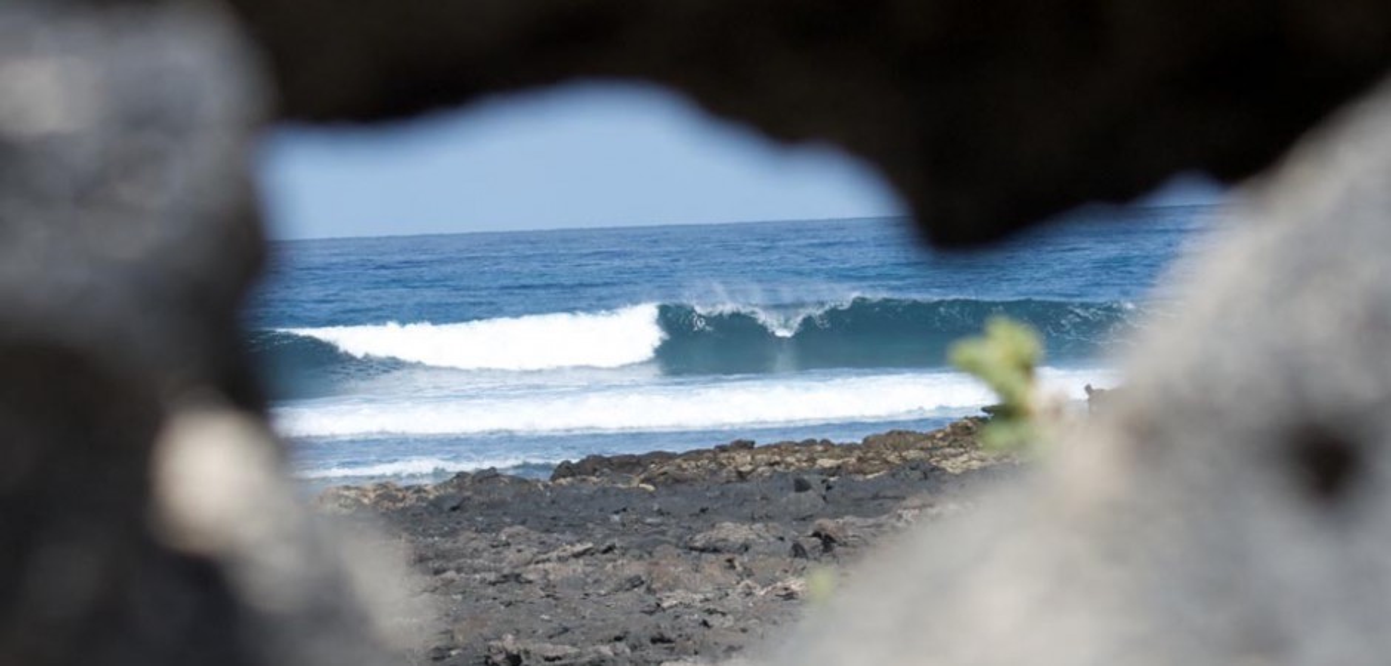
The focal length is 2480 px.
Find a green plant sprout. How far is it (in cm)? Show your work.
Location: (1005, 379)
Edge pixels: (995, 317), (1017, 452)
Span in the image = √((1017 − 995)² + (452 − 317)²) = 137 px
Real span ≈ 9.0 cm
Distance from the camera = focal length × real span ÷ span in the image = 2480 × 9.0 ÷ 137 = 162.9 cm
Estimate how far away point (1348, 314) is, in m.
1.521
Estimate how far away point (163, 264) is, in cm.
152.1
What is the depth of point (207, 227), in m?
1.526
